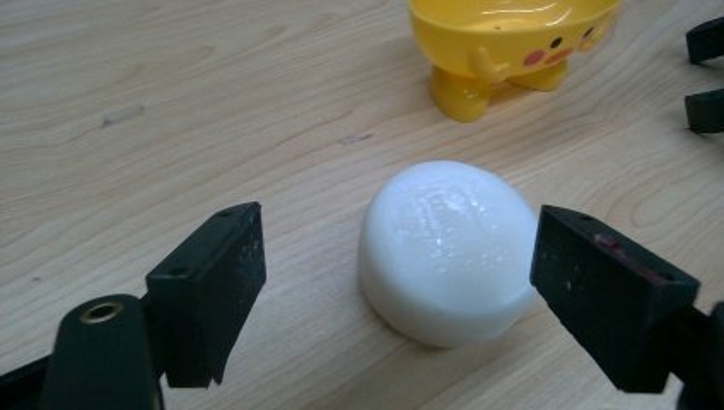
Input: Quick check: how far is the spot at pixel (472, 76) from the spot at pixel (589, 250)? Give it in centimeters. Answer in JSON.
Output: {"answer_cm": 13.0}
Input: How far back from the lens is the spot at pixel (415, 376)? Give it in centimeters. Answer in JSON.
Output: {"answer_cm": 13.2}
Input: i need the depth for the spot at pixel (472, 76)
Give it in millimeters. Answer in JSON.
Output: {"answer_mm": 183}
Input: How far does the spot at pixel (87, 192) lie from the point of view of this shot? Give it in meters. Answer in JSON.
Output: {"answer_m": 0.170}
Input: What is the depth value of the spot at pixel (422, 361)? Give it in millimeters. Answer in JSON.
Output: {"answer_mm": 135}
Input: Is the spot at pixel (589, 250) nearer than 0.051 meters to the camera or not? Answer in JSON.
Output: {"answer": false}
